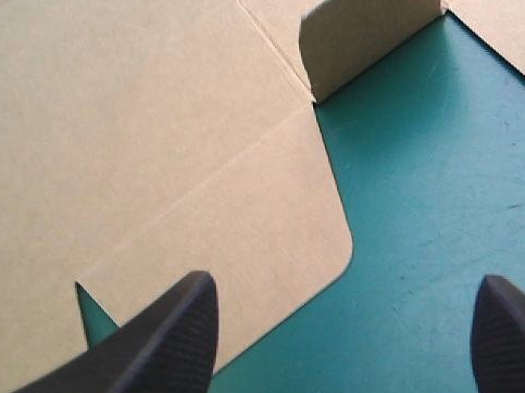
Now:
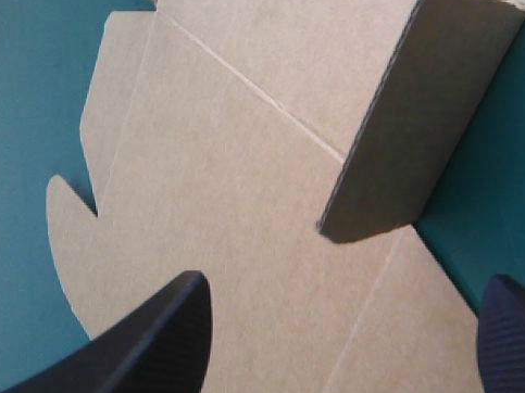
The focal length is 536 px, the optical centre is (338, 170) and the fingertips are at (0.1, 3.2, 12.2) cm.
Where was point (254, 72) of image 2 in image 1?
out of view
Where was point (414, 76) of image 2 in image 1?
out of view
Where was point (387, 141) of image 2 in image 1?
[359, 2]
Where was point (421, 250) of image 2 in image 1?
[312, 125]
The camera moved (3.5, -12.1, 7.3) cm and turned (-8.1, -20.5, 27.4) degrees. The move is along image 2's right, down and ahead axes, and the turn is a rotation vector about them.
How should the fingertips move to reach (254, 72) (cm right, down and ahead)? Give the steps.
Match in image 1: out of view, so can't triangulate
Depth by eye ≈ 31.8 cm
Right of the camera = (x - centre x) × depth / focal length = (254 - 338) × 31.8 / 536 = -5.0 cm
Down from the camera = (y - centre y) × depth / focal length = (72 - 170) × 31.8 / 536 = -5.8 cm
From the fingertips = (right, down, depth) - fingertips = (-5.0, -5.8, 31.8) - (0.1, 3.2, 12.2) = (-5.1, -9.0, 19.6) cm
Would the fingertips close on that exact spot? no
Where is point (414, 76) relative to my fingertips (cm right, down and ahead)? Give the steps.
Match in image 1: out of view, so can't triangulate
Depth by eye ≈ 16.3 cm
Right of the camera = (x - centre x) × depth / focal length = (414 - 338) × 16.3 / 536 = 2.3 cm
Down from the camera = (y - centre y) × depth / focal length = (76 - 170) × 16.3 / 536 = -2.9 cm
From the fingertips = (right, down, depth) - fingertips = (2.3, -2.9, 16.3) - (0.1, 3.2, 12.2) = (2.2, -6.1, 4.1) cm
Would the fingertips close on that exact spot? no
